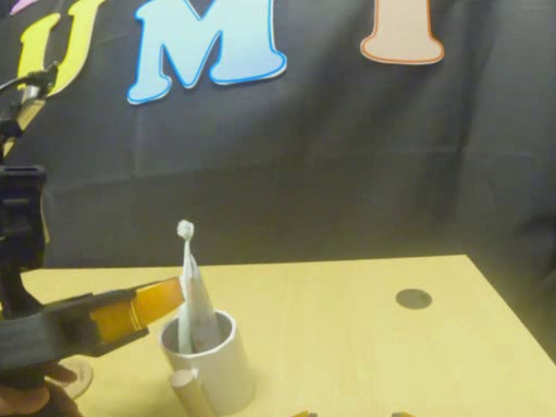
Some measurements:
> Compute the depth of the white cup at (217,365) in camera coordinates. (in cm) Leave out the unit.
28.6
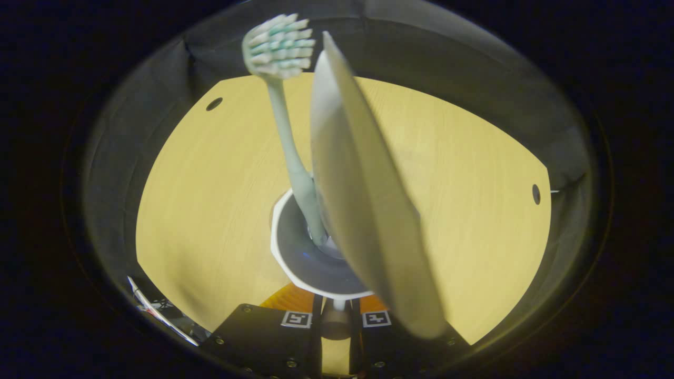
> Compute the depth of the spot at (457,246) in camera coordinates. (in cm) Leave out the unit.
20.5
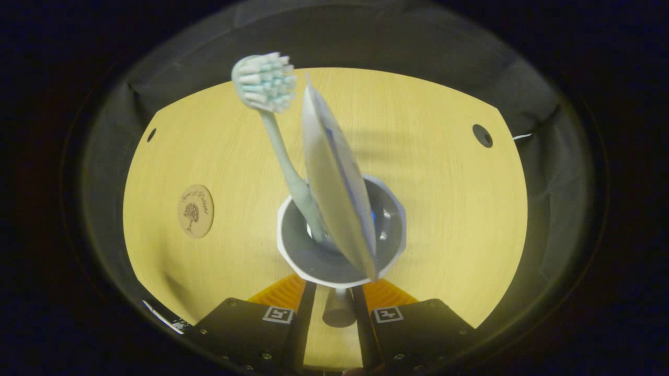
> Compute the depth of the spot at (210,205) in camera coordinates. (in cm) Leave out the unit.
20.3
